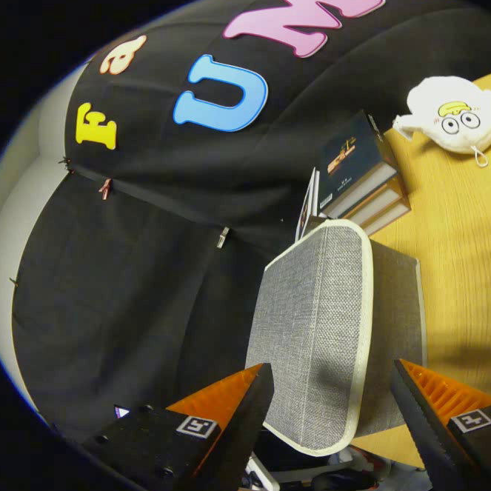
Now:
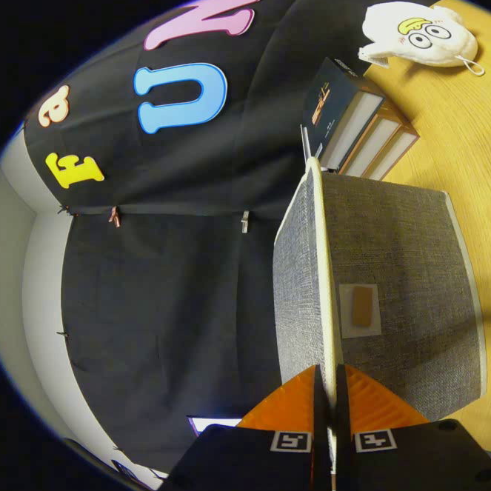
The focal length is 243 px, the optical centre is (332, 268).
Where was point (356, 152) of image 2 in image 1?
[357, 210]
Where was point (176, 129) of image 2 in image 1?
[200, 129]
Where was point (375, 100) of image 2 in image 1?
[391, 171]
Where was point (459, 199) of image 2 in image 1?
[427, 268]
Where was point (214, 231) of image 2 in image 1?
[191, 236]
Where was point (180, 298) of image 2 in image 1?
[137, 291]
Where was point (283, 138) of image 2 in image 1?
[287, 171]
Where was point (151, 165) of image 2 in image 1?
[162, 154]
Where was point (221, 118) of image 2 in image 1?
[243, 133]
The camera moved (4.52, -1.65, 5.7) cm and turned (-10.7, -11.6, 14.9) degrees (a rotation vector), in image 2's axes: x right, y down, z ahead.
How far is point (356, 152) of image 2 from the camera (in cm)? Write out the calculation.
Match in image 1: (357, 210)
Lens distortion: too large to triangulate
Depth by eye: about 30.7 cm
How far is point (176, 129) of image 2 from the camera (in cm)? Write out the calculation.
Match in image 1: (200, 129)
Lens distortion: too large to triangulate
Depth by eye: about 55.2 cm
